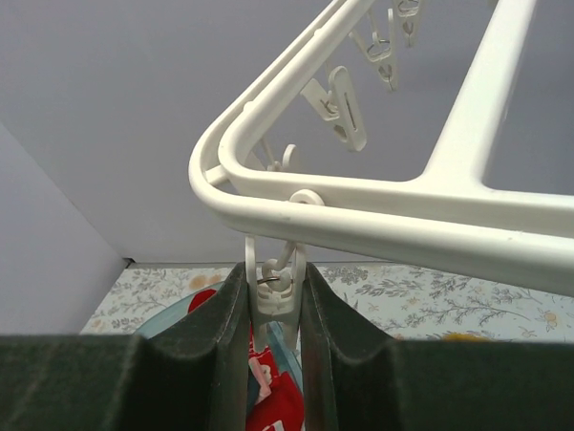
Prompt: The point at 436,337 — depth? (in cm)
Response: 52.4 centimetres

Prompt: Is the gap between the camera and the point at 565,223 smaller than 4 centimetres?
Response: No

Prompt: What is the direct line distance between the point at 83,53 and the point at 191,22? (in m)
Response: 0.197 metres

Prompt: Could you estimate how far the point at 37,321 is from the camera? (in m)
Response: 0.731 metres

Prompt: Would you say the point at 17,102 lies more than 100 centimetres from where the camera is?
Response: No

